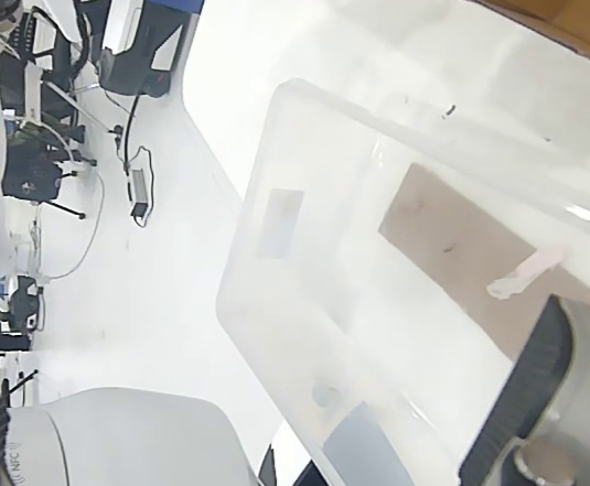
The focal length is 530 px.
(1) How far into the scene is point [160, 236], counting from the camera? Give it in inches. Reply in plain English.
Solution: The camera is separated from point [160, 236] by 91.7in.
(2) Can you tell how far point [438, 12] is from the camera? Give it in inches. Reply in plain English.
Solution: From where the picture was taken, point [438, 12] is about 15.7in away.
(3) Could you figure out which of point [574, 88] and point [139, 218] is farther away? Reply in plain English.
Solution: Of point [574, 88] and point [139, 218], the one with the larger depth is point [139, 218].
